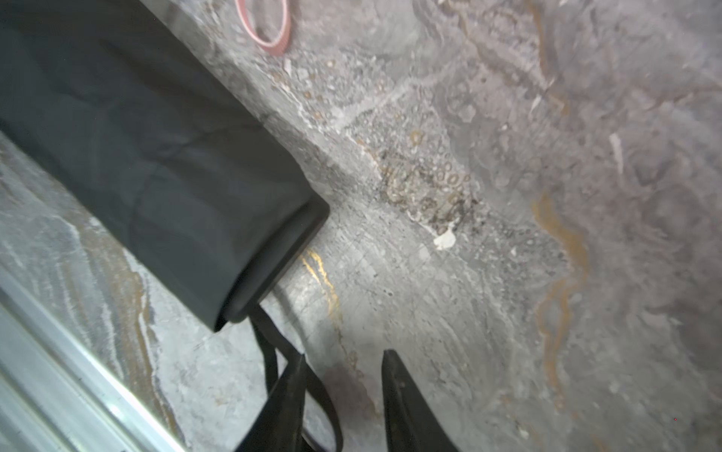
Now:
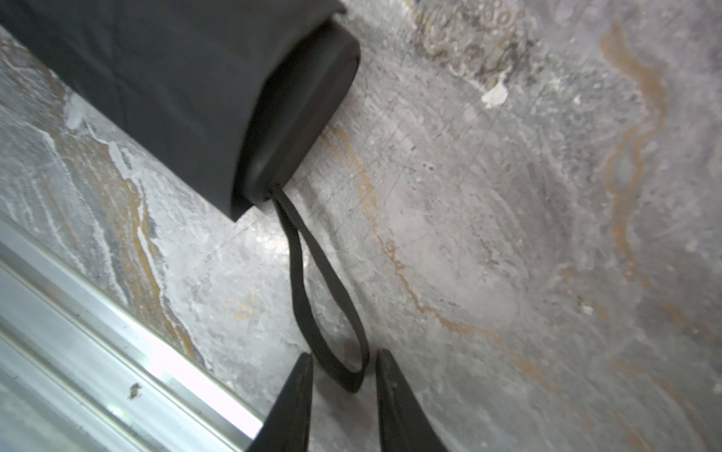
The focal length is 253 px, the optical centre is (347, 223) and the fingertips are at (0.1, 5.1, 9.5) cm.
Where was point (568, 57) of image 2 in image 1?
[506, 216]
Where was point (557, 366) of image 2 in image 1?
out of view
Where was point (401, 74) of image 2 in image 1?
[367, 214]
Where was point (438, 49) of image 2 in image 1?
[398, 197]
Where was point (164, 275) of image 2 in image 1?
[157, 358]
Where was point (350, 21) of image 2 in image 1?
[328, 167]
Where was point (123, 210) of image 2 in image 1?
[129, 297]
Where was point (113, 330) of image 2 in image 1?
[110, 400]
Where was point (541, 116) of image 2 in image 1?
[483, 262]
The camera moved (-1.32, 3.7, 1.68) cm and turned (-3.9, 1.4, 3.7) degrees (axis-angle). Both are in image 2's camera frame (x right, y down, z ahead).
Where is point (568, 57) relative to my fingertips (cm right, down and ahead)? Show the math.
Same point in image 1: (506, 216)
Lens distortion: small
Corrected for the turn = (506, 216) rotated by (3.9, -1.4, -3.7) degrees = (497, 189)
Disparity in y = 189 − 57 = 132 px
Pixels from centre = 189 − 223 = -34 px
Depth = (focal length × move down − pixels from centre × move ahead) ÷ disparity = (253 × 3.7 − (-34) × 1.68) ÷ 132 = (936.1 − (-57.12)) ÷ 132 = 993.22 ÷ 132 = 7.5 cm
Right of the camera ≈ 6.6 cm
Down from the camera ≈ -4.6 cm
From the fingertips = (right, down, depth) − fingertips = (6.6, -4.6, 7.5) − (0.1, 5.1, 9.5) = (6.5, -9.7, -2.0) cm
Would the fingertips close on that exact spot? no
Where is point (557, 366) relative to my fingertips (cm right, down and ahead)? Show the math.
Same point in image 1: out of view, so can't triangulate
Depth ≈ 9.1 cm
Right of the camera ≈ 7.6 cm
Down from the camera ≈ 4.8 cm
From the fingertips = (right, down, depth) − fingertips = (7.6, 4.8, 9.1) − (0.1, 5.1, 9.5) = (7.5, -0.3, -0.4) cm
Would the fingertips close on that exact spot? no
